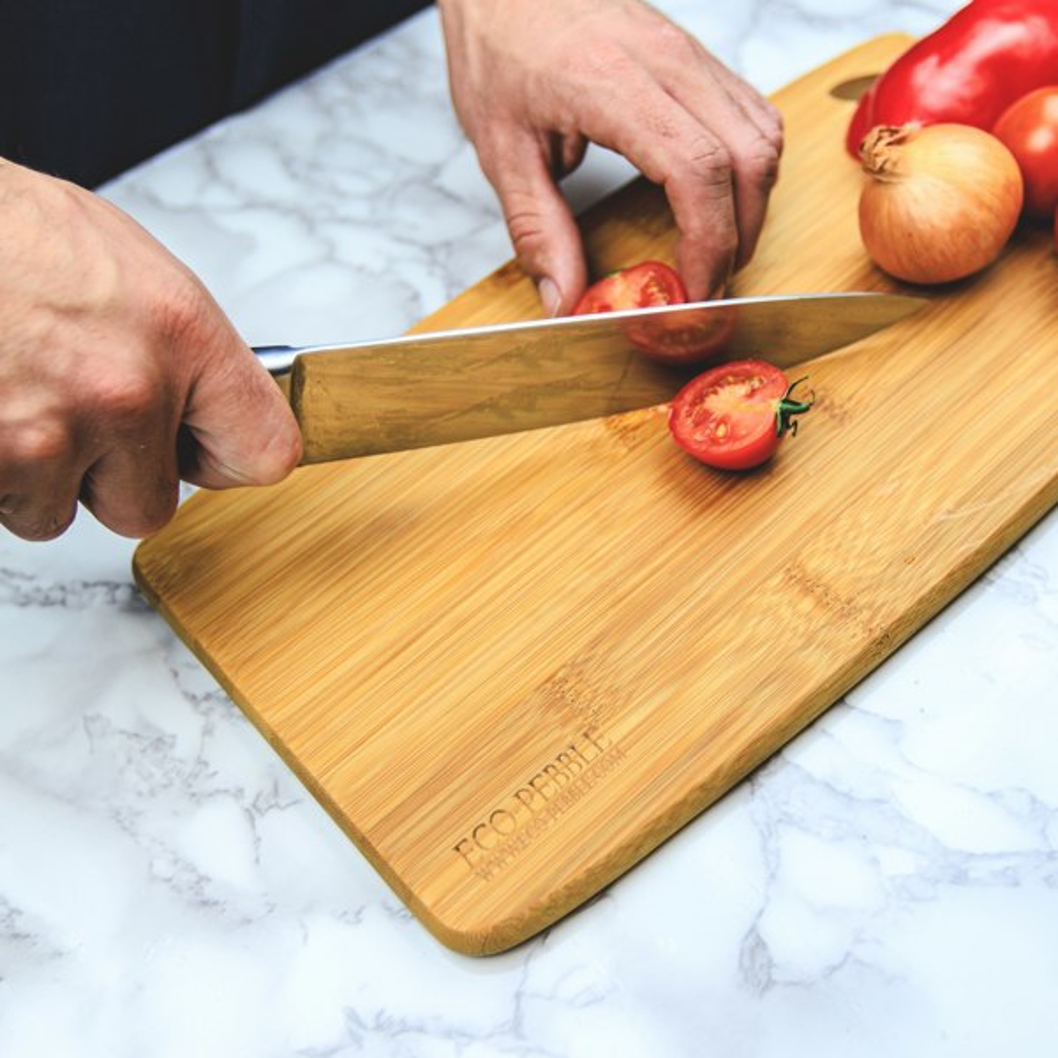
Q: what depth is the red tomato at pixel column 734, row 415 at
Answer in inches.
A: 27.7 in
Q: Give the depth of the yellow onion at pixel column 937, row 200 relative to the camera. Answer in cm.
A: 72.5 cm
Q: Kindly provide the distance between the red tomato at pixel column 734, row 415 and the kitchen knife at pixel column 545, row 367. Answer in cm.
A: 7.0 cm
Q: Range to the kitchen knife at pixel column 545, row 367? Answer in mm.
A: 713 mm
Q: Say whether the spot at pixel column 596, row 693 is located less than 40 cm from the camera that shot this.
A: No
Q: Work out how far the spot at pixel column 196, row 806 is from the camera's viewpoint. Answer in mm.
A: 672 mm
